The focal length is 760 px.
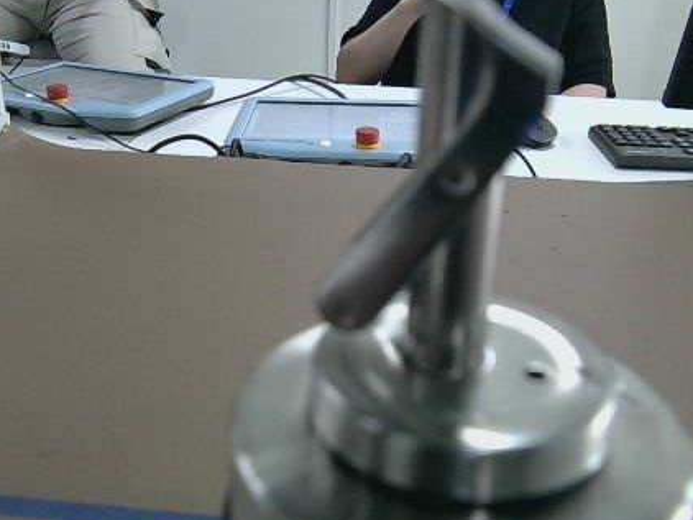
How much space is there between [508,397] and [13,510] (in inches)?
10.14

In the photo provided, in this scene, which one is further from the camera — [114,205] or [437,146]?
[114,205]

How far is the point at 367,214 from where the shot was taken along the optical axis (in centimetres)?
55.4

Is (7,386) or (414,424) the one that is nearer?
(414,424)

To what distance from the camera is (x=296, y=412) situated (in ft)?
0.317

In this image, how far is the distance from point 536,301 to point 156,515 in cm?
25.3

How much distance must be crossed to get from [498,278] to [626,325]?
8.2 centimetres

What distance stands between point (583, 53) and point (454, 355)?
1.581 metres

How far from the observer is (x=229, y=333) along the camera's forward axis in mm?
403

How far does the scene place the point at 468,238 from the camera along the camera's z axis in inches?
3.56

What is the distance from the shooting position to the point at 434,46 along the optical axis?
3.41 inches

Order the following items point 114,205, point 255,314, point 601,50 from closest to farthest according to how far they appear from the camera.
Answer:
point 255,314, point 114,205, point 601,50

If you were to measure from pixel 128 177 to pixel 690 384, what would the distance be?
1.402ft

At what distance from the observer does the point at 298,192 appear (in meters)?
0.585

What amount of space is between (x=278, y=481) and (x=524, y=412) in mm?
29

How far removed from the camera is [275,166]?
24.99 inches

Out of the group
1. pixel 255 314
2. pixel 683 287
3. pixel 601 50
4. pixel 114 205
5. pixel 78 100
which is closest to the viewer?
pixel 255 314

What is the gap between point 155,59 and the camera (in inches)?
58.80

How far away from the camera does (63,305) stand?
422mm

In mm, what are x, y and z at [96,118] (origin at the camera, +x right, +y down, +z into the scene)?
(-332, -188, 1003)

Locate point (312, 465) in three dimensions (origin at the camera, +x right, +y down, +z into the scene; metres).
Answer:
(-0.004, 0.024, 0.089)

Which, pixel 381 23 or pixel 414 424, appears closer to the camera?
pixel 414 424

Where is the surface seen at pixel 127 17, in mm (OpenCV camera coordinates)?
(-437, -485, 1507)
